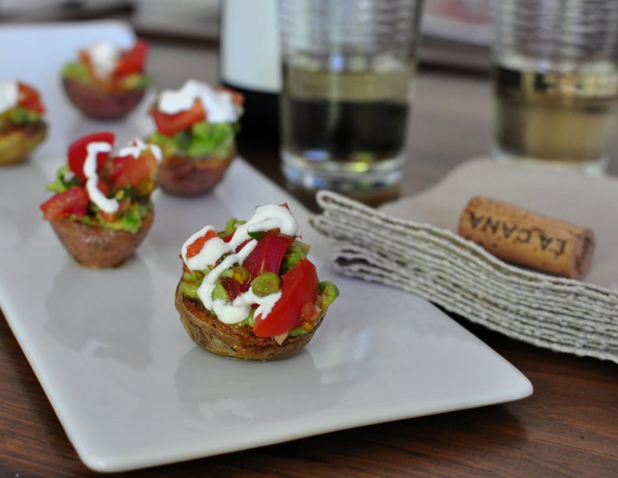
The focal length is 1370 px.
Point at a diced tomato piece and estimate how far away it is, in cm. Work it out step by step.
Pixel: (290, 301)
Edges: (267, 336), (314, 265)
Apparent size = √((314 − 267)² + (336 − 265)²) = 85 px
Physical size ≈ 2.4 cm
Distance from the camera = focal length × physical size ÷ apparent size = 1370 × 2.4 ÷ 85 = 38.7 cm
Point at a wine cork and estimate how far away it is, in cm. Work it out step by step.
Pixel: (527, 238)
Edges: (460, 216), (591, 258)
Apparent size = √((591 − 460)² + (258 − 216)²) = 138 px
Physical size ≈ 4.4 cm
Distance from the camera = focal length × physical size ÷ apparent size = 1370 × 4.4 ÷ 138 = 43.7 cm
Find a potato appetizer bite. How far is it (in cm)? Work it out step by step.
Pixel: (252, 287)
Edges: (182, 248), (317, 326)
Apparent size = √((317 − 182)² + (326 − 248)²) = 156 px
Physical size ≈ 4.5 cm
Distance from the camera = focal length × physical size ÷ apparent size = 1370 × 4.5 ÷ 156 = 39.5 cm
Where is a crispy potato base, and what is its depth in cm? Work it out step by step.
Pixel: (235, 335)
Edges: (180, 320), (297, 352)
Apparent size = √((297 − 180)² + (352 − 320)²) = 121 px
Physical size ≈ 3.5 cm
Distance from the camera = focal length × physical size ÷ apparent size = 1370 × 3.5 ÷ 121 = 39.6 cm
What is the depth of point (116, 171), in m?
0.467
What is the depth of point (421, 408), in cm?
36.7
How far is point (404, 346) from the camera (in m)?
0.401
